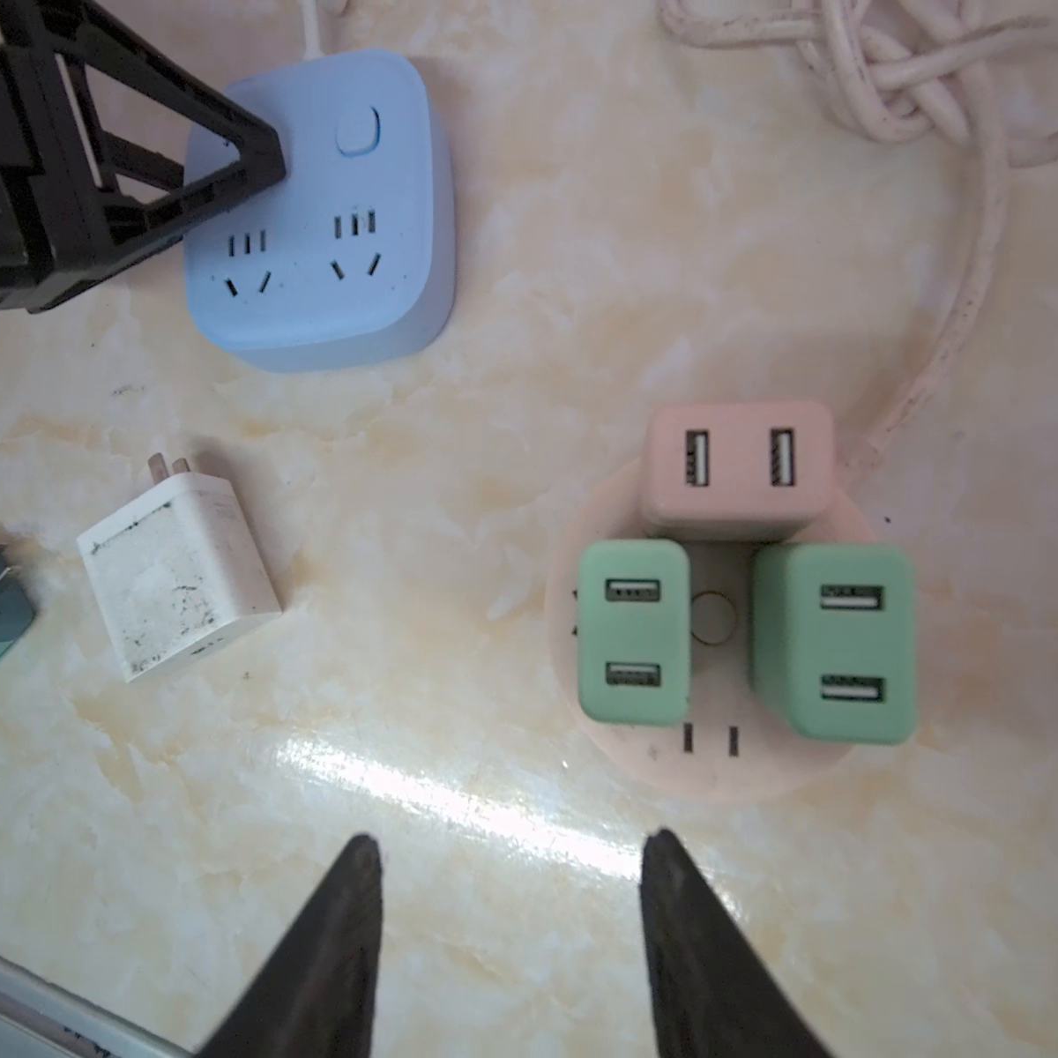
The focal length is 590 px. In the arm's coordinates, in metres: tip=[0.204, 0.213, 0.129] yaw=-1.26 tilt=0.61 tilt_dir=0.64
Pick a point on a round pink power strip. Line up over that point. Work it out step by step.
Round pink power strip: pixel (707, 769)
Going straight down, the gripper lands at: (582, 724)
Offset right in the picture ~ 0.039 m
Offset up in the picture ~ -0.005 m
Picture right, in the arm's axes = (cos(yaw), sin(yaw)) = (cos(-1.26), sin(-1.26)) = (0.306, -0.952)
Picture up, in the arm's axes = (-sin(yaw), cos(yaw)) = (0.952, 0.306)
Move = offset right * picture right + offset up * picture up = 0.039 * (0.306, -0.952) + (-0.005) * (0.952, 0.306) = (0.007, -0.039) m
New position = tip + move = (0.204, 0.213) + (0.007, -0.039) = (0.211, 0.174) m
Distance to move = sqrt(0.007**2 + (-0.039)**2) = 0.040 m
Already lined up (within 0.02 m)? 0.040 >= 0.02, so no
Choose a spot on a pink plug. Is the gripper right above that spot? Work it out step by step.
Pink plug: pixel (735, 469)
Going straight down, the gripper lands at: (582, 724)
Offset right in the picture ~ 0.043 m
Offset up in the picture ~ 0.067 m
Picture right, in the arm's axes = (cos(yaw), sin(yaw)) = (cos(-1.26), sin(-1.26)) = (0.306, -0.952)
Picture up, in the arm's axes = (-sin(yaw), cos(yaw)) = (0.952, 0.306)
Move = offset right * picture right + offset up * picture up = 0.043 * (0.306, -0.952) + 0.067 * (0.952, 0.306) = (0.077, -0.020) m
New position = tip + move = (0.204, 0.213) + (0.077, -0.020) = (0.281, 0.193) m
Distance to move = sqrt(0.077**2 + (-0.020)**2) = 0.080 m
Lined up (within 0.02 m)? 0.080 >= 0.02, so no
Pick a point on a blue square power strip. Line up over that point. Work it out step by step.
Blue square power strip: pixel (325, 211)
Going straight down, the gripper lands at: (582, 724)
Offset right in the picture ~ -0.082 m
Offset up in the picture ~ 0.165 m
Picture right, in the arm's axes = (cos(yaw), sin(yaw)) = (cos(-1.26), sin(-1.26)) = (0.306, -0.952)
Picture up, in the arm's axes = (-sin(yaw), cos(yaw)) = (0.952, 0.306)
Move = offset right * picture right + offset up * picture up = -0.082 * (0.306, -0.952) + 0.165 * (0.952, 0.306) = (0.132, 0.129) m
New position = tip + move = (0.204, 0.213) + (0.132, 0.129) = (0.336, 0.342) m
Distance to move = sqrt(0.132**2 + 0.129**2) = 0.185 m
Already lined up (within 0.02 m)? 0.185 >= 0.02, so no
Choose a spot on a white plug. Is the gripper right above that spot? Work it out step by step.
White plug: pixel (178, 576)
Going straight down, the gripper lands at: (582, 724)
Offset right in the picture ~ -0.140 m
Offset up in the picture ~ 0.048 m
Picture right, in the arm's axes = (cos(yaw), sin(yaw)) = (cos(-1.26), sin(-1.26)) = (0.306, -0.952)
Picture up, in the arm's axes = (-sin(yaw), cos(yaw)) = (0.952, 0.306)
Move = offset right * picture right + offset up * picture up = -0.140 * (0.306, -0.952) + 0.048 * (0.952, 0.306) = (0.003, 0.148) m
New position = tip + move = (0.204, 0.213) + (0.003, 0.148) = (0.207, 0.361) m
Distance to move = sqrt(0.003**2 + 0.148**2) = 0.148 m
Lined up (within 0.02 m)? 0.148 >= 0.02, so no
